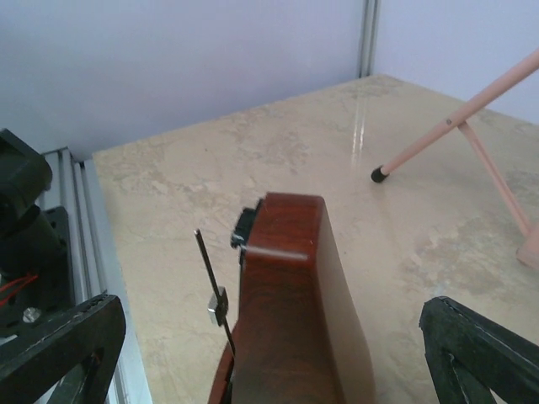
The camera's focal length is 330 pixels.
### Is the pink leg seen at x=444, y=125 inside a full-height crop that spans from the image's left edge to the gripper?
no

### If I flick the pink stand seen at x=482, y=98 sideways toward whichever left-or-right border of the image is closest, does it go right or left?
right

